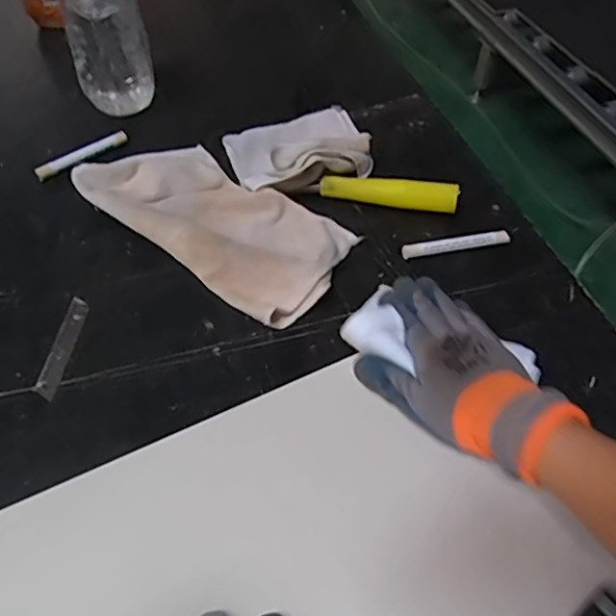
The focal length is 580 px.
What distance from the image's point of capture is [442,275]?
546 millimetres

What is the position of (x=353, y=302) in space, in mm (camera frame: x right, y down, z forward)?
(42, -5, 533)

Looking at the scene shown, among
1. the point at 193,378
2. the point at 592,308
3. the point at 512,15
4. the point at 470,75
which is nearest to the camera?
the point at 193,378

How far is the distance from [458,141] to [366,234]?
0.599 ft

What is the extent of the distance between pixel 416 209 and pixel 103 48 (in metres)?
0.391

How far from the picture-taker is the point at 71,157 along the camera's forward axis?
0.632m

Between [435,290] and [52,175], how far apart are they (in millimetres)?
430

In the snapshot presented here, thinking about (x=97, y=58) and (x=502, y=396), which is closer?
(x=502, y=396)

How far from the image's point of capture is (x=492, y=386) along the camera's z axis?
391 mm

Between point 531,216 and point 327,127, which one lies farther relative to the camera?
point 531,216

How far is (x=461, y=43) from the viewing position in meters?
2.145

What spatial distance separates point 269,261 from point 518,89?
186.3 cm

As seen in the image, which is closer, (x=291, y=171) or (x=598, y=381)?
(x=598, y=381)

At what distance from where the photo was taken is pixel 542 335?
1.680ft

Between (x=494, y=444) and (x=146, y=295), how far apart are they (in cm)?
32.6

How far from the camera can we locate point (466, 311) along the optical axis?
0.487m

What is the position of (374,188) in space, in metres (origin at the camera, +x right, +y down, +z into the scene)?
(0.070, -0.125, 0.602)

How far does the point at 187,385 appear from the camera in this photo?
18.58 inches

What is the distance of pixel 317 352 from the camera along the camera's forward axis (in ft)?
1.619

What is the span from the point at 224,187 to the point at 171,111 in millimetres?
221

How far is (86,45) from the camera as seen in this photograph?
0.643m

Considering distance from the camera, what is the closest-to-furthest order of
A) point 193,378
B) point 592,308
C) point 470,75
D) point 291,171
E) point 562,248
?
point 193,378
point 592,308
point 291,171
point 562,248
point 470,75

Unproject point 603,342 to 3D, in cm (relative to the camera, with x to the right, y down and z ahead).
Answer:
(25.7, 3.0, 50.4)
